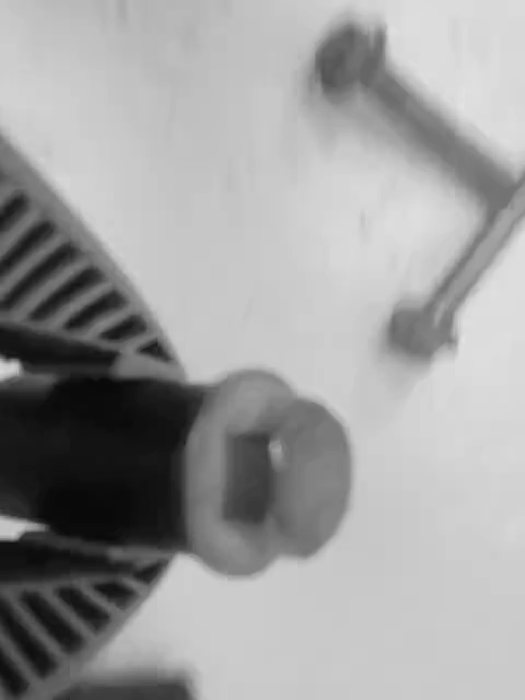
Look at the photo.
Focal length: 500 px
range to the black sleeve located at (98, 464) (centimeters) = 11
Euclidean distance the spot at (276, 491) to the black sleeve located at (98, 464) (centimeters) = 4
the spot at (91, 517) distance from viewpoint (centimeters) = 11
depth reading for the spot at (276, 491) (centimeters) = 10
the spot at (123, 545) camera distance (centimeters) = 11
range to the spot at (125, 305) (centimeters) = 11
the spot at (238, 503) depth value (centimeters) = 10
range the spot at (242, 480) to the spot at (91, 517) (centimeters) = 4
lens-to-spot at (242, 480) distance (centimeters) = 10
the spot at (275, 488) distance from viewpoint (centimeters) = 10
